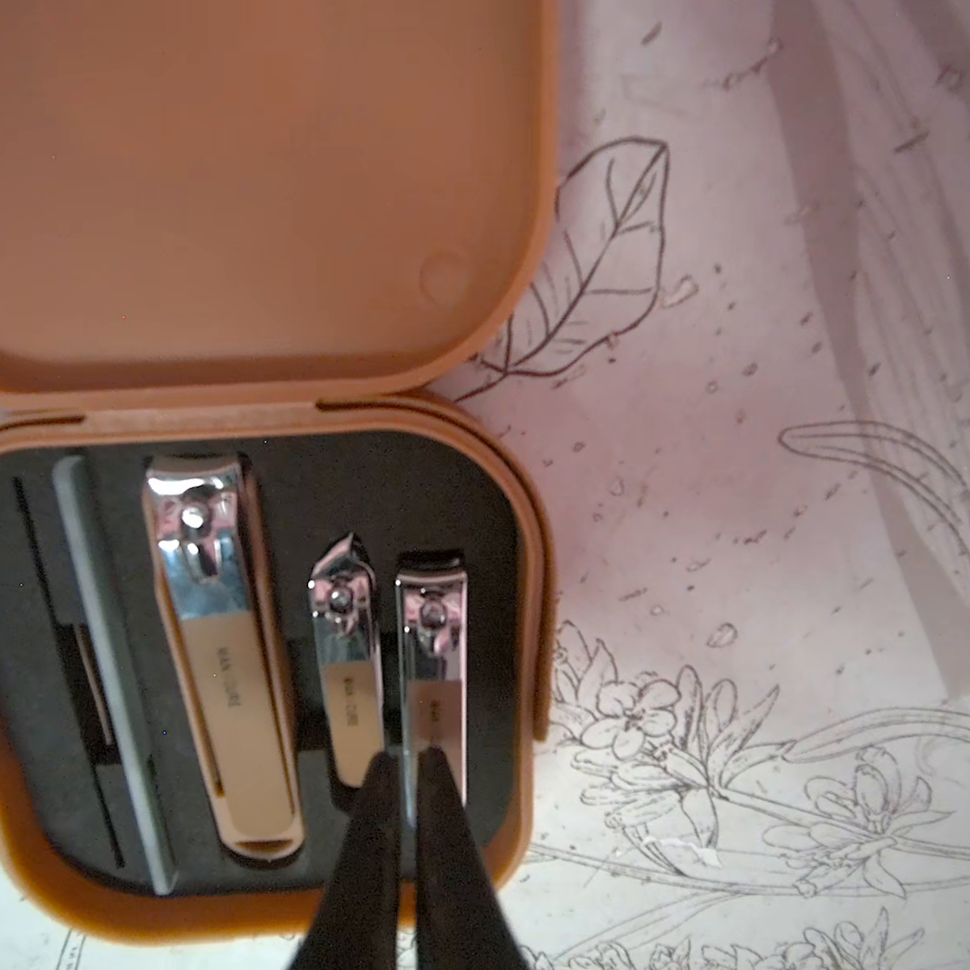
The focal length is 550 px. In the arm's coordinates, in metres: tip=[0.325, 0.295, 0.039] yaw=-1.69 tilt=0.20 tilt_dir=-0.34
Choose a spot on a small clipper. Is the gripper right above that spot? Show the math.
Small clipper: at (432, 672)
Where the gripper would land: (408, 741)
Offset right in the picture ≈ 0.004 m
Offset up in the picture ≈ 0.016 m
Picture right, in the arm's axes = (cos(yaw), sin(yaw)) = (cos(-1.69), sin(-1.69)) = (-0.119, -0.993)
Picture up, in the arm's axes = (-sin(yaw), cos(yaw)) = (0.993, -0.119)
Move = offset right · picture right + offset up · picture up = 0.004 · (-0.119, -0.993) + 0.016 · (0.993, -0.119) = (0.015, -0.006) m
Target = tip + move = (0.325, 0.295) + (0.015, -0.006) = (0.340, 0.289) m
Distance to move = √(0.015² + (-0.006)²) = 0.016 m
Lined up (within 0.02 m)? 0.016 < 0.02, so yes
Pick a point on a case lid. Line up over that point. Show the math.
Case lid: at (147, 167)
Where the gripper would land: (408, 741)
Offset right in the picture ≈ -0.042 m
Offset up in the picture ≈ 0.095 m
Picture right, in the arm's axes = (cos(yaw), sin(yaw)) = (cos(-1.69), sin(-1.69)) = (-0.119, -0.993)
Picture up, in the arm's axes = (-sin(yaw), cos(yaw)) = (0.993, -0.119)
Move = offset right · picture right + offset up · picture up = -0.042 · (-0.119, -0.993) + 0.095 · (0.993, -0.119) = (0.099, 0.030) m
Target = tip + move = (0.325, 0.295) + (0.099, 0.030) = (0.424, 0.325) m
Distance to move = √(0.099² + 0.030²) = 0.103 m
Lined up to begin with (within 0.02 m)? 0.103 ≥ 0.02, so no
